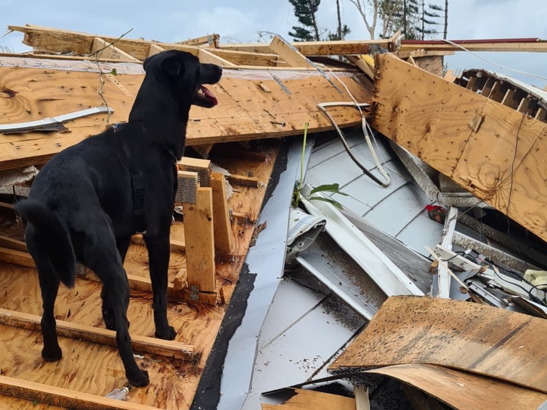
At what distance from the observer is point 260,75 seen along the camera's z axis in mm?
5323

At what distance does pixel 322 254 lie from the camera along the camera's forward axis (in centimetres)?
373

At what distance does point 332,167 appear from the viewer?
535 cm

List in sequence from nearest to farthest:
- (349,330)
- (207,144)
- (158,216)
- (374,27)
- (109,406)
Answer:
(109,406), (158,216), (349,330), (207,144), (374,27)

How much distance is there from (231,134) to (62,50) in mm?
3074

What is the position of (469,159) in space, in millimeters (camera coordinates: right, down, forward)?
(1978, -464, 4786)

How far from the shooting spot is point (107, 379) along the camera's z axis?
225 cm

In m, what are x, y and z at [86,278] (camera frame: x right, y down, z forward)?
(-1.22, 0.48, 3.06)

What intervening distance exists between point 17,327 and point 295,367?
1517mm

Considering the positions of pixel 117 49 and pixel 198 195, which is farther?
pixel 117 49

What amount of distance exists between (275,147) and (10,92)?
270cm

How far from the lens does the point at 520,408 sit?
1660 millimetres

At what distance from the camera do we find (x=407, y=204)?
5.37m

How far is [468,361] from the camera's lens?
200 cm

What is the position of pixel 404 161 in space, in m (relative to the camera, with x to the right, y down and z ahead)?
(1.64, -0.54, 5.92)

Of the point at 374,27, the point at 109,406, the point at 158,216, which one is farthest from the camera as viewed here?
the point at 374,27

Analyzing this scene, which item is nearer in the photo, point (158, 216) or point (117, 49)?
point (158, 216)

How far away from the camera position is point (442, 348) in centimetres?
217

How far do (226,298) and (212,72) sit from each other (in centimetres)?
138

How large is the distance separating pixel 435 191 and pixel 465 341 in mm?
3419

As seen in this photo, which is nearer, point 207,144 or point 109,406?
point 109,406

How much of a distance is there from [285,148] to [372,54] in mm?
2541

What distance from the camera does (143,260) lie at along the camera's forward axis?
3344mm
